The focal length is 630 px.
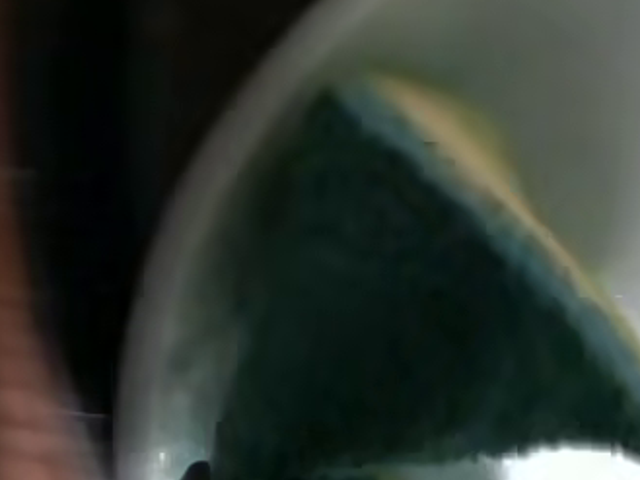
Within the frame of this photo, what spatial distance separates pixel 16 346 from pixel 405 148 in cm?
7.8

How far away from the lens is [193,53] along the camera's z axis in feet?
0.329

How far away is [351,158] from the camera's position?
0.102 m

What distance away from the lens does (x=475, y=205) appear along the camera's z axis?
104mm

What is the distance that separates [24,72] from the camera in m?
0.099

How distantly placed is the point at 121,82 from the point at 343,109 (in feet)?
0.118

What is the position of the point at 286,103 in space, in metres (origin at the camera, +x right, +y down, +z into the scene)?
(-0.006, -0.022, 0.103)

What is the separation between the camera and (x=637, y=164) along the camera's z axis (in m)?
0.106

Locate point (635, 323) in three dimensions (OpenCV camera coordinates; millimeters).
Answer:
(52, 14, 111)

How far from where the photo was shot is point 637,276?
11.0 cm

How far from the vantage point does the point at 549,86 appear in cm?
10.4

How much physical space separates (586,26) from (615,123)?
16mm

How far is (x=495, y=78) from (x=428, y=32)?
13mm

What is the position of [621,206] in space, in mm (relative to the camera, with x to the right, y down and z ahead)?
(48, -5, 108)

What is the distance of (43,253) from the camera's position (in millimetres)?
107

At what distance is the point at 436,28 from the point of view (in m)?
0.101

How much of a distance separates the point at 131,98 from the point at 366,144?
39 millimetres
